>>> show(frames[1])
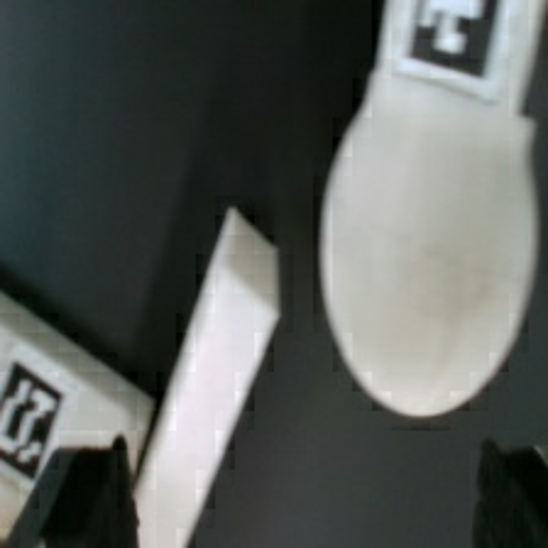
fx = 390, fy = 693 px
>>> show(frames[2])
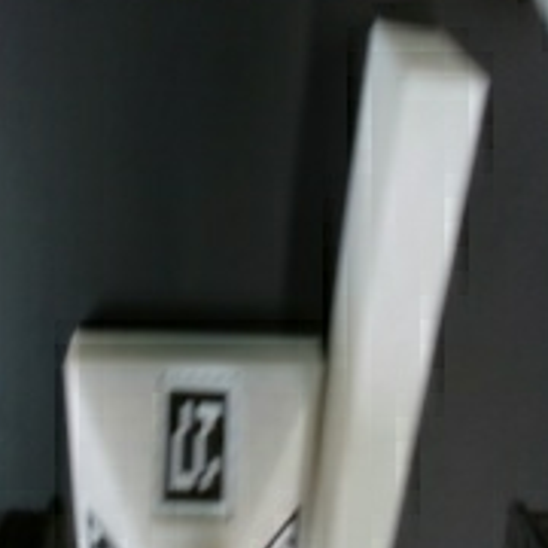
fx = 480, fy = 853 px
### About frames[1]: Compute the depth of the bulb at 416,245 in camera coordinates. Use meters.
0.095 m

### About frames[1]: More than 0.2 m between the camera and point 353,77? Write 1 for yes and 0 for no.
0

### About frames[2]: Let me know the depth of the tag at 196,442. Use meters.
0.160 m

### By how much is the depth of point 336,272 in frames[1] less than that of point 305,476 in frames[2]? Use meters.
0.063 m

